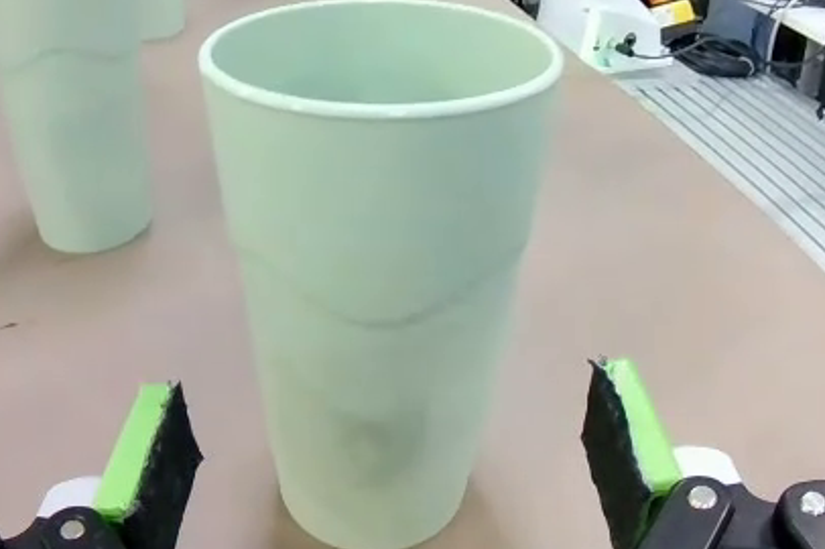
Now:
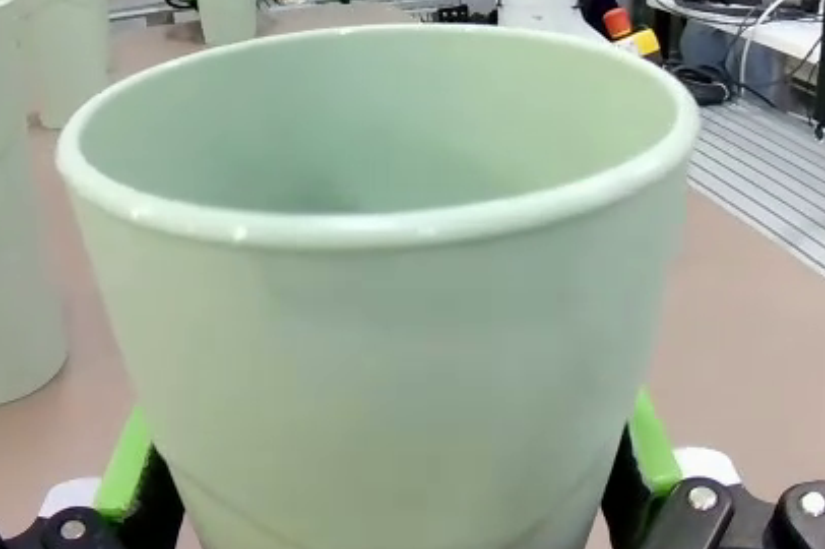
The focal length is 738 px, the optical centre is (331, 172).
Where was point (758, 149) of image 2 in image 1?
[771, 123]
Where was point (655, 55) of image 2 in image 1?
[689, 24]
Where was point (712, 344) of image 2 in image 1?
[663, 263]
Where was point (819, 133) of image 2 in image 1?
[820, 114]
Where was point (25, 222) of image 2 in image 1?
[130, 110]
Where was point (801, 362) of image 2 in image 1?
[734, 287]
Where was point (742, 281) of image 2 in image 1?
[701, 220]
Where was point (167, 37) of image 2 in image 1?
out of view
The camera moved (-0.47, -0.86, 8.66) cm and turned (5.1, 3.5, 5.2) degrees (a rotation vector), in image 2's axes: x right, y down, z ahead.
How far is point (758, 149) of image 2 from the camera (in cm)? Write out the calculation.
Match in image 1: (771, 123)
Lens distortion: too large to triangulate
Depth ≈ 82.6 cm
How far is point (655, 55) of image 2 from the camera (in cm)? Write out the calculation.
Match in image 1: (689, 24)
Lens distortion: too large to triangulate
Depth ≈ 106.8 cm
